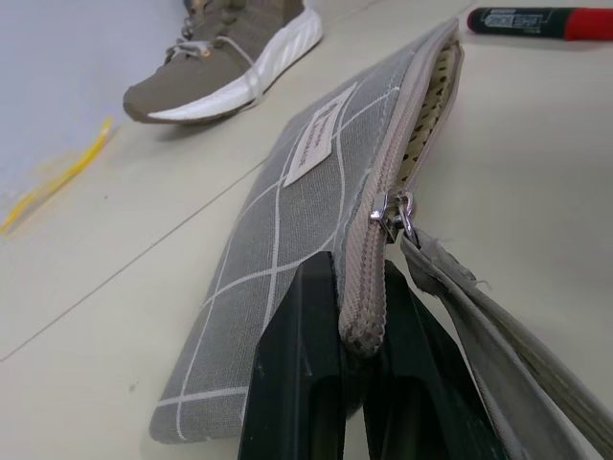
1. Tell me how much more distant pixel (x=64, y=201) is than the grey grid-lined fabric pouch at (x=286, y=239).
25.6 centimetres.
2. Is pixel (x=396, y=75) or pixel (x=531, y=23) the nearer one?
Pixel (x=396, y=75).
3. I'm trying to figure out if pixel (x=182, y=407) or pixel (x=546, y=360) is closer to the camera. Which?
Pixel (x=546, y=360).
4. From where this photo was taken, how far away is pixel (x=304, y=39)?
44.7 centimetres.
